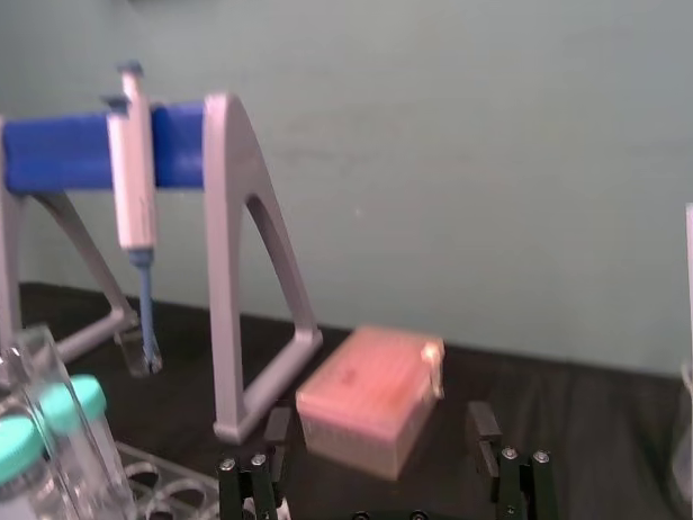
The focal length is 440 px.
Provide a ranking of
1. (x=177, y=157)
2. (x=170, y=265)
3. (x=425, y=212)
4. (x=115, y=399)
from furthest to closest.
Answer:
(x=170, y=265) → (x=425, y=212) → (x=115, y=399) → (x=177, y=157)

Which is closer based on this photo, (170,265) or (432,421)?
(432,421)

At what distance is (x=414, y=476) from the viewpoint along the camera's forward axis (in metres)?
0.323

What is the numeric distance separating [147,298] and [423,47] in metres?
0.506

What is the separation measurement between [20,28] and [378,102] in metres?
0.823

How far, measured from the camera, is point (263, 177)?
384mm

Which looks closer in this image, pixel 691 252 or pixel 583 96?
pixel 691 252

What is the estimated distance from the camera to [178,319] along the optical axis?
602 mm

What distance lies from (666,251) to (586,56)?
28.5 centimetres

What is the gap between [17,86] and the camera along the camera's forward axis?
1.023 meters

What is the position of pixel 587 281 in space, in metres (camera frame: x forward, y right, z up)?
(0.656, 0.363, -0.033)

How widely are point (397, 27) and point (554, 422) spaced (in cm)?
55.3

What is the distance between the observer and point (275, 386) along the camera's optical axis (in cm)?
41.7

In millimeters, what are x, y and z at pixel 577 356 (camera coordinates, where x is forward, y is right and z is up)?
(706, 375, -156)

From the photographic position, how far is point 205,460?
0.359 m

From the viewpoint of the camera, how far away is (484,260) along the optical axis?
711 mm

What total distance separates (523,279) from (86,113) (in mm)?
951

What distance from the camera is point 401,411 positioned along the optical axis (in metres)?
0.317

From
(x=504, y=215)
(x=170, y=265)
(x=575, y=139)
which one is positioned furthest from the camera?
(x=170, y=265)

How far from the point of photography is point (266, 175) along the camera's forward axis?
1.271 feet

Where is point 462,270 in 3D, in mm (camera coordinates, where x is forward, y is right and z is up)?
(734, 194, -18)

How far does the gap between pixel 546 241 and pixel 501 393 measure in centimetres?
34.5
